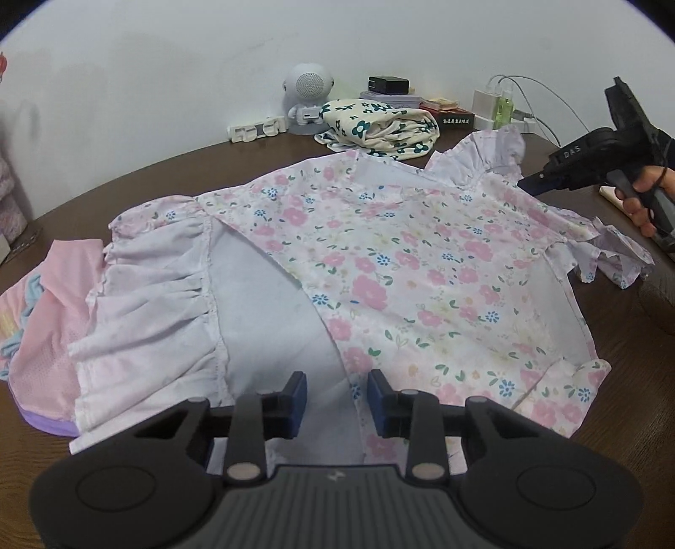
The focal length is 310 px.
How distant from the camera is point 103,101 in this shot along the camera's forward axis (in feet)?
1.187

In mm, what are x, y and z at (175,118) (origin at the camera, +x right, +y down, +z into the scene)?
(-299, -338, 448)

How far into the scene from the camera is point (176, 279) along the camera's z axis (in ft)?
0.728

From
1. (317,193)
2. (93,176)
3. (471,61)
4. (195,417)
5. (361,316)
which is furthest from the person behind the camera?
(471,61)

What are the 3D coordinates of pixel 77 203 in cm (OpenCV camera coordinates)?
(-48.1, -18.4, 41.2)

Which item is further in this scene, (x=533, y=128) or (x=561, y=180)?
(x=533, y=128)

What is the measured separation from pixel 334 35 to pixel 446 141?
0.294m

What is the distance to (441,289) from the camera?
0.215 meters

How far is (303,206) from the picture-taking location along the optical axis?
28.7cm

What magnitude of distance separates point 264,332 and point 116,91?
1.835ft

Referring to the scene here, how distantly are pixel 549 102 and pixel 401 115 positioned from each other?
2.160ft

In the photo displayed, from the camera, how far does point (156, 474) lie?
0.171 ft

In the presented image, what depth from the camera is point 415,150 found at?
0.403 metres

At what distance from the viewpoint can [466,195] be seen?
0.314m

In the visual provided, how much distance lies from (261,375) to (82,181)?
0.614 metres

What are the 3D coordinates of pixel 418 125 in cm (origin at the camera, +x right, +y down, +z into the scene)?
(11.5, -25.5, 39.1)

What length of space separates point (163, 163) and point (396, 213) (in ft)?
1.480

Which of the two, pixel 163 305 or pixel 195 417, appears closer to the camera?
pixel 195 417

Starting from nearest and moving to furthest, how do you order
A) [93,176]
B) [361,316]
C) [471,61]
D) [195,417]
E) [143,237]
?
[195,417], [361,316], [143,237], [93,176], [471,61]

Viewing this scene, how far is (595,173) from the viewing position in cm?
23.1

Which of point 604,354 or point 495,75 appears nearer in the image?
point 604,354

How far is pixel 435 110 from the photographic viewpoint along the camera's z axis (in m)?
0.513

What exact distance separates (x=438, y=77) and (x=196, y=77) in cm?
49.1
